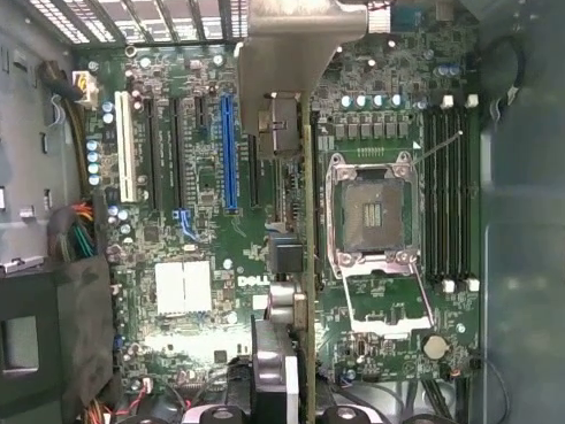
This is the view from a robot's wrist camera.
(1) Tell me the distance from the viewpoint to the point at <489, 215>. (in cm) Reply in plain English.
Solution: From the lens, the point at <489, 215> is about 37.6 cm away.
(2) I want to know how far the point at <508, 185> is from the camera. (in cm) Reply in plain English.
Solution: The z-distance from the camera to the point at <508, 185> is 35.1 cm.
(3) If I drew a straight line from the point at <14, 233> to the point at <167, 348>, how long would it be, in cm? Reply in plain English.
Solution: The direct distance between the point at <14, 233> and the point at <167, 348> works out to 16.4 cm.
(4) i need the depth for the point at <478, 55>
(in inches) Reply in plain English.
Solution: From where the picture was taken, the point at <478, 55> is about 15.1 in away.
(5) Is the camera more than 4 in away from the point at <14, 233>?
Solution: yep
